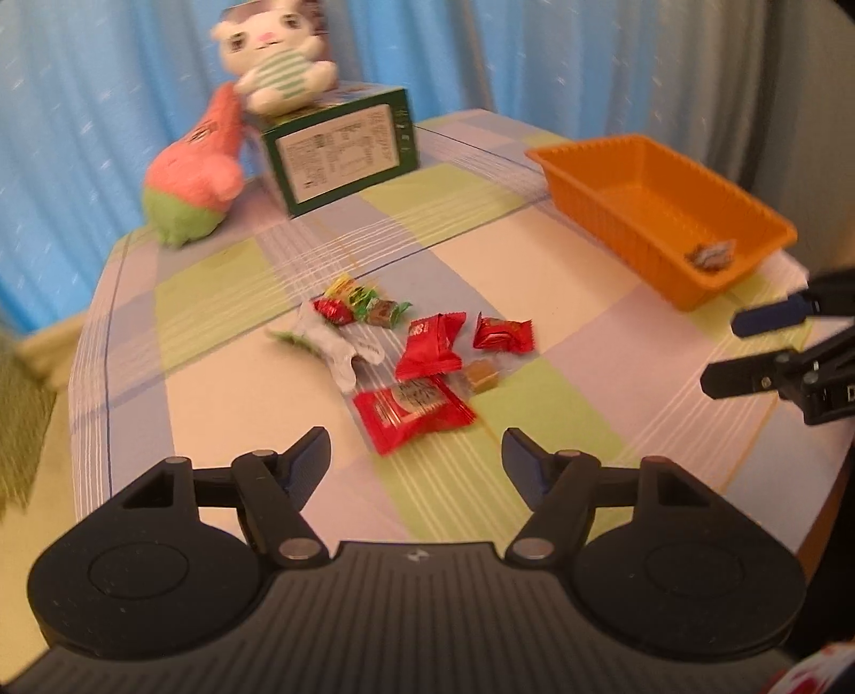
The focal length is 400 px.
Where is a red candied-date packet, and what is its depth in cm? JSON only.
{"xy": [399, 413], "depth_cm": 24.1}
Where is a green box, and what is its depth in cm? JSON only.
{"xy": [351, 141], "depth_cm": 47.0}
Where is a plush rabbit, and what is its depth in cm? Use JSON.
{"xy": [271, 47], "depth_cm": 37.6}
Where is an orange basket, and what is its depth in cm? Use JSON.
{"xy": [651, 203], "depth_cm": 43.6}
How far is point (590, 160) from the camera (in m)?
0.434
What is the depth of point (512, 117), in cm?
86.8
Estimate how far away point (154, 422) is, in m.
0.293
